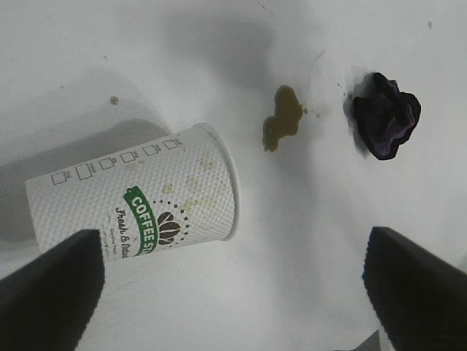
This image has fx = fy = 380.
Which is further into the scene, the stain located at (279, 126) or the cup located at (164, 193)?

The stain.

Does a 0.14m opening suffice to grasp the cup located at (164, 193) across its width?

Yep.

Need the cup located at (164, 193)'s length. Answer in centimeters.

Approximately 11.8cm.

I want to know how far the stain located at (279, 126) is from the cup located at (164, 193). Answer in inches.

Approximately 7.4in.

